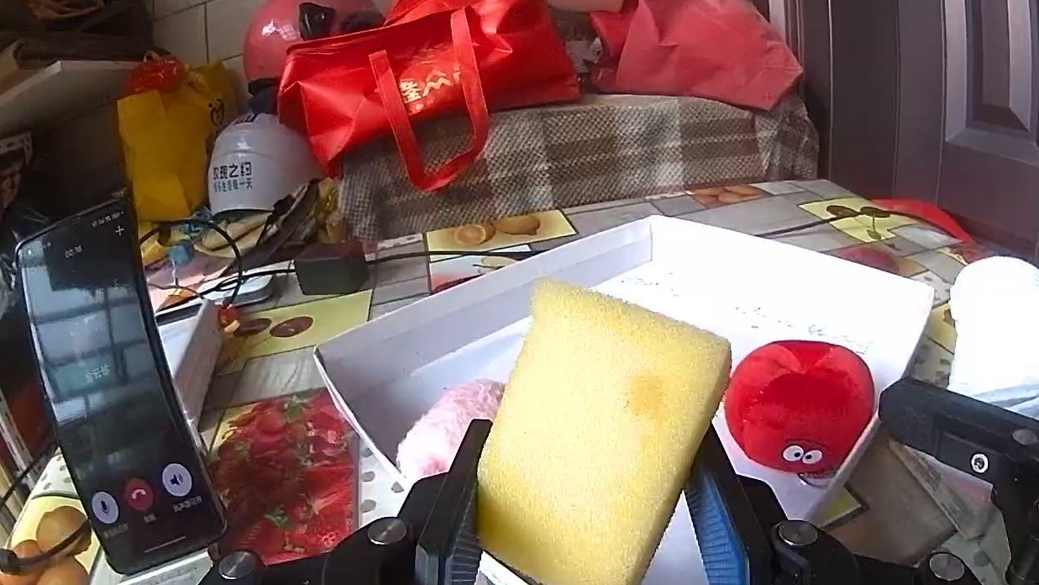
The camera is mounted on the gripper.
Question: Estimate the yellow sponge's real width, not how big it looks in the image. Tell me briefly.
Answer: Around 3.7 cm across.

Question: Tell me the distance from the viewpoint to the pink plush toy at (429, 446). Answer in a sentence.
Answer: It's 17.9 cm away.

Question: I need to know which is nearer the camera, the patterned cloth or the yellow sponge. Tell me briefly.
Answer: Going with the yellow sponge.

